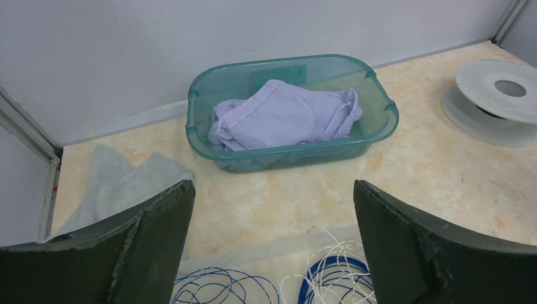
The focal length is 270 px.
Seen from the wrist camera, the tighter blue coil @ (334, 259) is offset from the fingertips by 8.7 centimeters to the right.
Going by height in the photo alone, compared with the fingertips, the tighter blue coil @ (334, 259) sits lower.
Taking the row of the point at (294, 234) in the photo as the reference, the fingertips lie above it.
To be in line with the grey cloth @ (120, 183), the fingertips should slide 26.2 centimeters to the left.
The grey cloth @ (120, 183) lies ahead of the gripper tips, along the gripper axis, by 17.8 centimeters.
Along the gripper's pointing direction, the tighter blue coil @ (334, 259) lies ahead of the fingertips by 5.3 centimeters.
